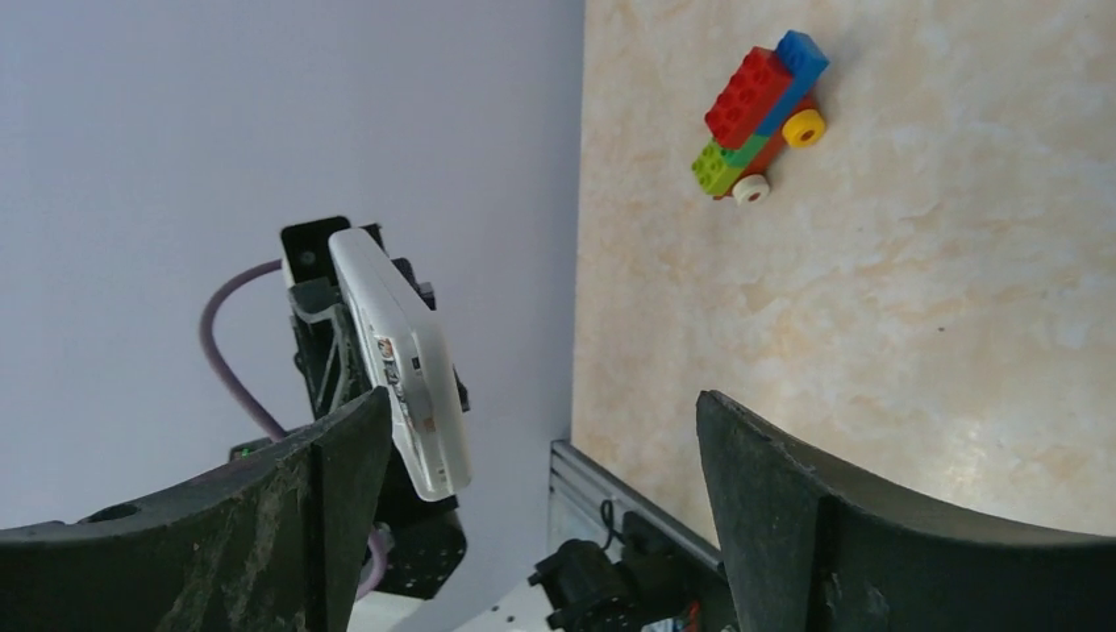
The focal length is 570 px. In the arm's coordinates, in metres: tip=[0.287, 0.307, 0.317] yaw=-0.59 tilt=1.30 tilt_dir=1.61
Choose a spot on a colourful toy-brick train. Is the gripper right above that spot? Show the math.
Colourful toy-brick train: at (761, 117)
Going straight down, the gripper lands at: (543, 398)
Error right in the picture ≈ -0.163 m, ignoring height (the point only appears right of the landing spot because of the viewpoint)
Error up in the picture ≈ 0.174 m
Picture right, in the arm's axes = (cos(yaw), sin(yaw)) = (cos(-0.59), sin(-0.59)) = (0.831, -0.556)
Picture up, in the arm's axes = (-sin(yaw), cos(yaw)) = (0.556, 0.831)
Move = error right × picture right + error up × picture up = -0.163 × (0.831, -0.556) + 0.174 × (0.556, 0.831) = (-0.039, 0.235) m
Goal = tip + move = (0.287, 0.307) + (-0.039, 0.235) = (0.248, 0.542) m
Length of the move = √((-0.039)² + 0.235²) = 0.238 m
Lined up (within 0.02 m)? 0.238 ≥ 0.02, so no
